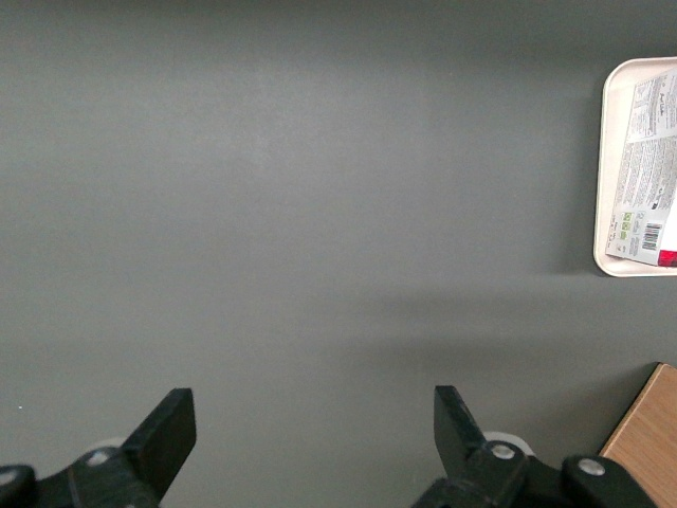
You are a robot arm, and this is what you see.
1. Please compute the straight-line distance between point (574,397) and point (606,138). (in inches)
13.7in
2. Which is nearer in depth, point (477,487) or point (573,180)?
point (477,487)
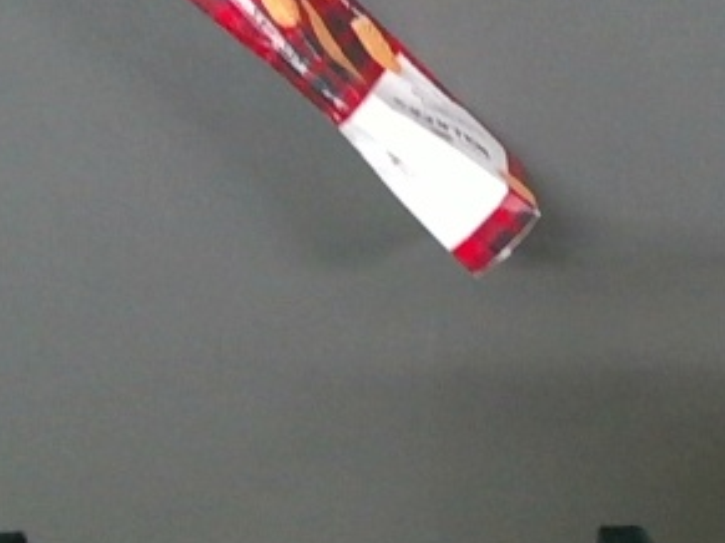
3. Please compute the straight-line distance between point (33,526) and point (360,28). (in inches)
14.2in
